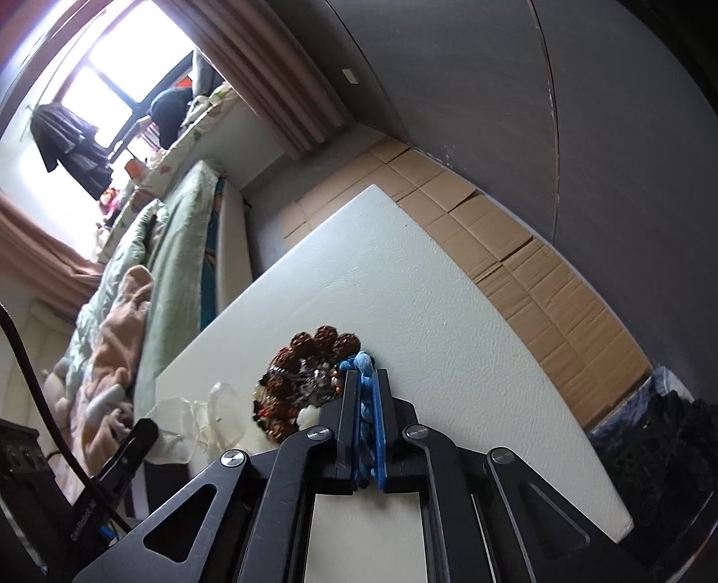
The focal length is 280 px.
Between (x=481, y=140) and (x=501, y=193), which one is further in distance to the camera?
(x=501, y=193)

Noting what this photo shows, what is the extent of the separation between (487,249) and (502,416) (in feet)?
2.051

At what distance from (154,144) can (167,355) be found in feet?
7.326

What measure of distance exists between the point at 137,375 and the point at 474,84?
90.6cm

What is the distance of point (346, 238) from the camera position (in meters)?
0.253

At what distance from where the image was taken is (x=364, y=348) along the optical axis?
7.63 inches

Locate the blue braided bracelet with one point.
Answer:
[364,399]

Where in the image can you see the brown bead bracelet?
(323, 345)

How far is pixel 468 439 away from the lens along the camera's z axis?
0.435ft

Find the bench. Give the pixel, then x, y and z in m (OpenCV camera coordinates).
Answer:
[404, 287], at (0.030, -0.015, 0.198)

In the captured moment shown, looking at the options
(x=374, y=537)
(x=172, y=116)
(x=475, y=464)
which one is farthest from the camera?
(x=172, y=116)

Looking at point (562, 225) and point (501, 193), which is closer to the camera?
point (562, 225)

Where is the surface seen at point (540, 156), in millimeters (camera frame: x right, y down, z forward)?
(352, -302, 403)

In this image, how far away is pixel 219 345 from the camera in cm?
28.7

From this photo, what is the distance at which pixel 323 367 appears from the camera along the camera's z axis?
0.184m

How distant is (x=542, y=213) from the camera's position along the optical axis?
53.1cm

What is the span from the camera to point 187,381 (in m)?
0.293

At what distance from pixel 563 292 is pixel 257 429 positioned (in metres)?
0.644

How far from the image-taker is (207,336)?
30.9cm

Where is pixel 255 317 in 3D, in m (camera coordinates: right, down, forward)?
(-0.112, 0.008, 0.274)
